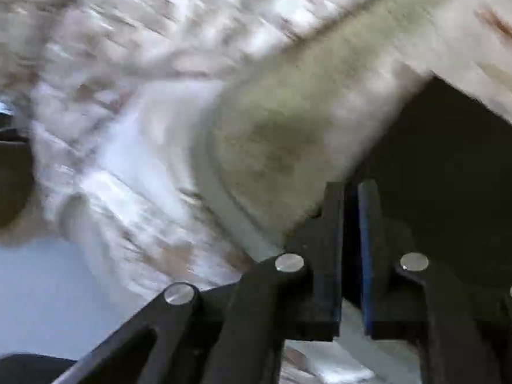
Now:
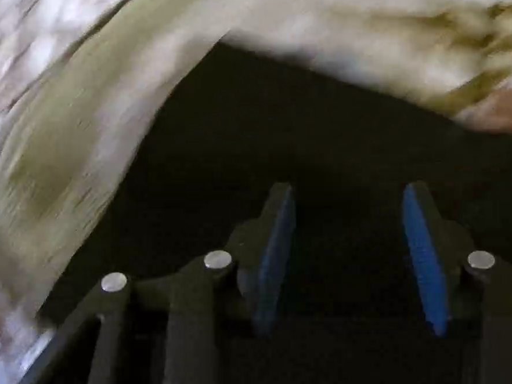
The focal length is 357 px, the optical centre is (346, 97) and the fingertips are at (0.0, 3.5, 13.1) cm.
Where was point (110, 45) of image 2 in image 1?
[337, 52]
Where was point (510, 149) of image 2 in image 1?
out of view
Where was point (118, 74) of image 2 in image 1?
[347, 78]
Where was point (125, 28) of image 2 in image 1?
[348, 41]
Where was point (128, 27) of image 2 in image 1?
[350, 41]
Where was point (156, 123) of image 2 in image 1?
[388, 131]
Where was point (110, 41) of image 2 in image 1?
[336, 49]
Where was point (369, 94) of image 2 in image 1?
out of view
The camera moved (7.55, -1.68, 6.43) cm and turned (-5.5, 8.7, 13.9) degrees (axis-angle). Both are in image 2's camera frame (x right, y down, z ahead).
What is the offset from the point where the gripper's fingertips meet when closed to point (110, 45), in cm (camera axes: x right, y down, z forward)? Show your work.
Match in image 1: (337, 52)
Lens distortion: too large to triangulate
Depth by eye ≈ 15.7 cm
Right of the camera ≈ -12.4 cm
Down from the camera ≈ -2.7 cm
From the fingertips = (right, down, depth) - fingertips = (-12.4, -2.7, 15.7) - (0.0, 3.5, 13.1) = (-12.4, -6.2, 2.6) cm
Between the fingers? no
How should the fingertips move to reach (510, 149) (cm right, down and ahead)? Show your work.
Match in image 1: out of view, so can't triangulate
Depth by eye ≈ 17.3 cm
Right of the camera ≈ 8.7 cm
Down from the camera ≈ 2.8 cm
From the fingertips = (right, down, depth) - fingertips = (8.7, 2.8, 17.3) - (0.0, 3.5, 13.1) = (8.7, -0.7, 4.2) cm
Between the fingers? no
